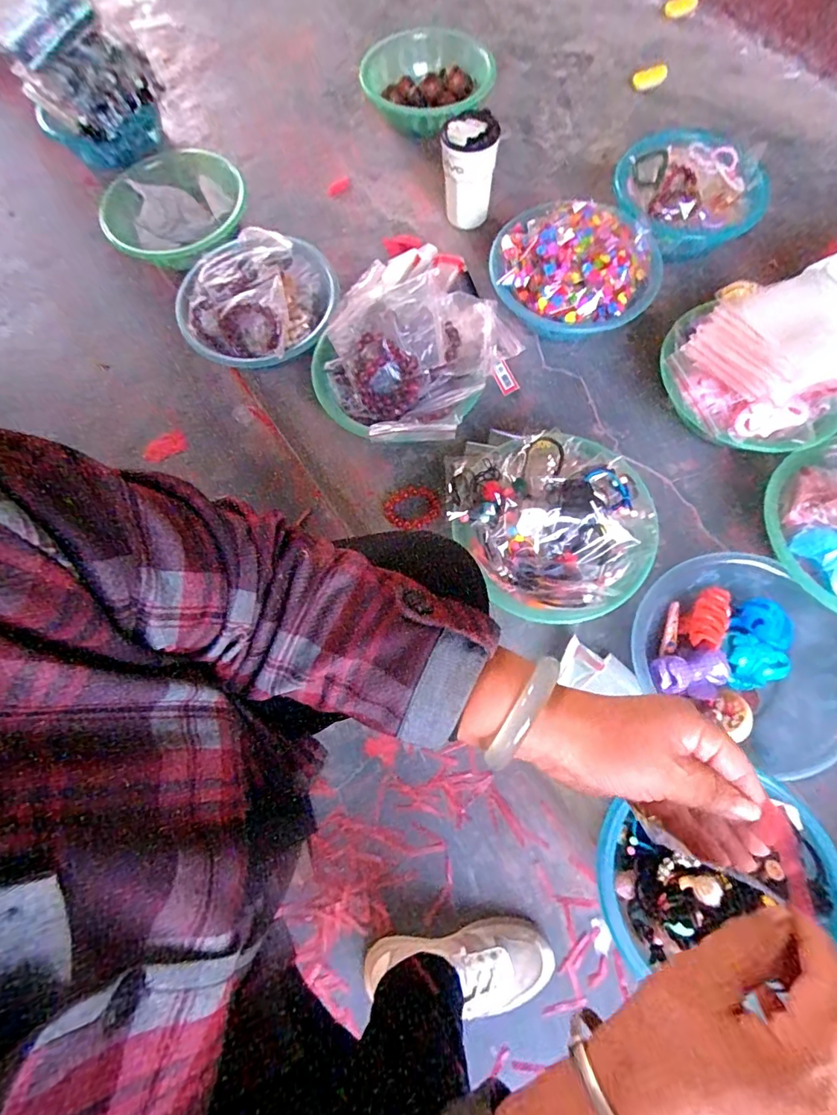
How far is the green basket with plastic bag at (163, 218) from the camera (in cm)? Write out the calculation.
Edge pixels: (98, 210), (245, 210)
True size ~ 25.9 cm
Size in pixels = 245 - 98 = 147 px
Focal length ~ 500 px
Depth = focal length * true size / size in pixels = 500 * 25.9 / 147 = 88.1 cm
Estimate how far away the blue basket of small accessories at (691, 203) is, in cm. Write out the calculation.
Edge pixels: (612, 190), (770, 190)
True size ~ 25.1 cm
Size in pixels = 770 - 612 = 158 px
Depth = focal length * true size / size in pixels = 500 * 25.1 / 158 = 79.4 cm
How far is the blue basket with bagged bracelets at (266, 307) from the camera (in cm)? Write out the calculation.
Edge pixels: (175, 299), (338, 298)
True size ~ 24.8 cm
Size in pixels = sqrt((338 - 175)**2 + (299 - 298)**2) = 163 px
Depth = focal length * true size / size in pixels = 500 * 24.8 / 163 = 76.1 cm
